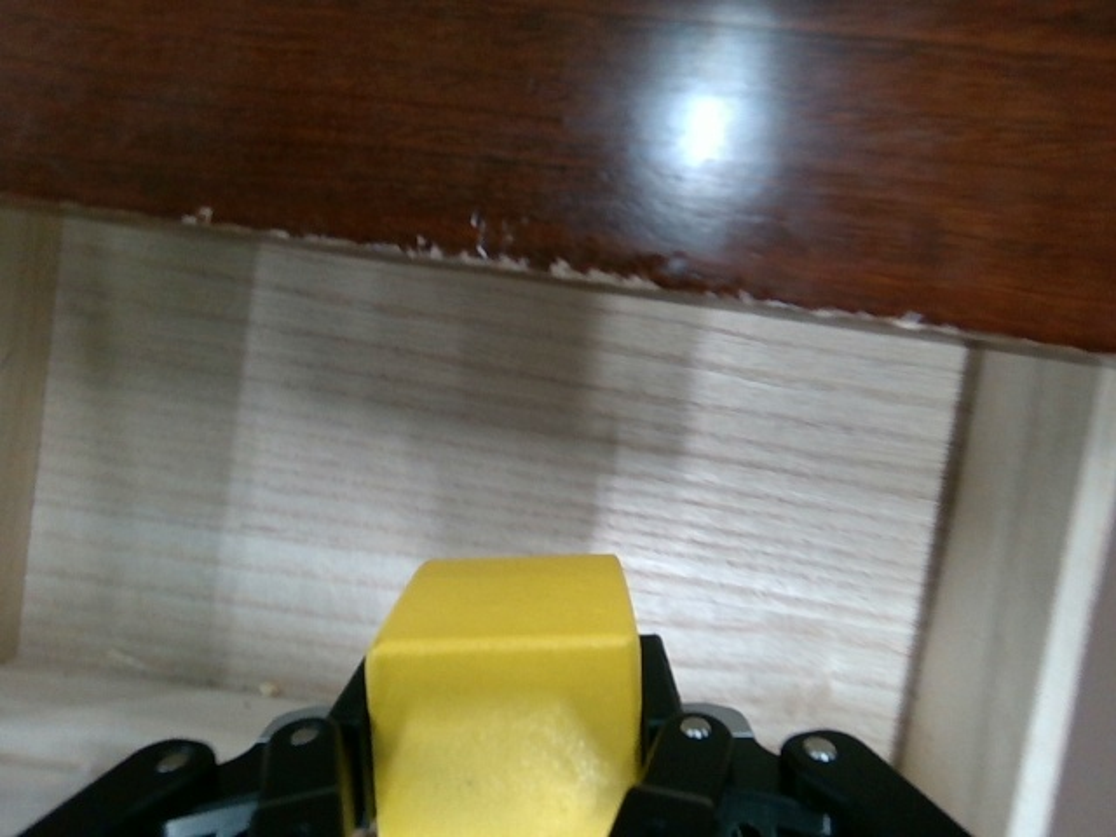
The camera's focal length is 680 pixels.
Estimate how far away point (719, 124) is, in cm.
13.0
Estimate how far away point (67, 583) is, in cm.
22.1
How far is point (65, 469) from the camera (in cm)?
22.0
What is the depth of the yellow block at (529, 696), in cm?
12.3
